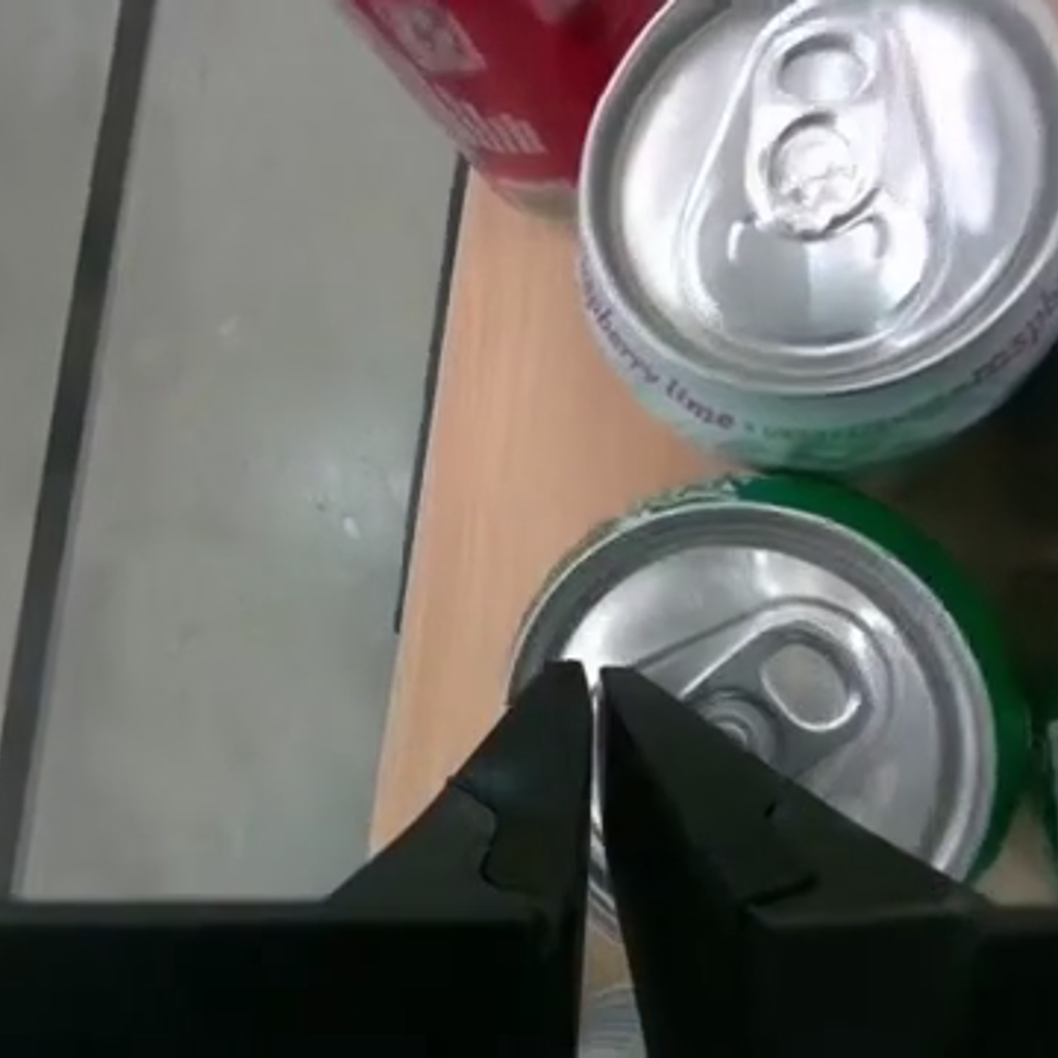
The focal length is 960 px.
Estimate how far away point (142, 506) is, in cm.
147.1
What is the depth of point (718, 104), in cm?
11.2
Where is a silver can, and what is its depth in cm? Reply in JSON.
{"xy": [839, 224], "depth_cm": 10.5}
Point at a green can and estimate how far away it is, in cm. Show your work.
Pixel: (762, 589)
Endpoints: (580, 544), (1026, 735)
Size in the image = √((1026 − 580)² + (735 − 544)²) = 485 px
Actual size ≈ 5.3 cm
Depth = focal length × actual size / size in the image = 960 × 5.3 / 485 = 10.5 cm
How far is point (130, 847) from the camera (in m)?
1.446
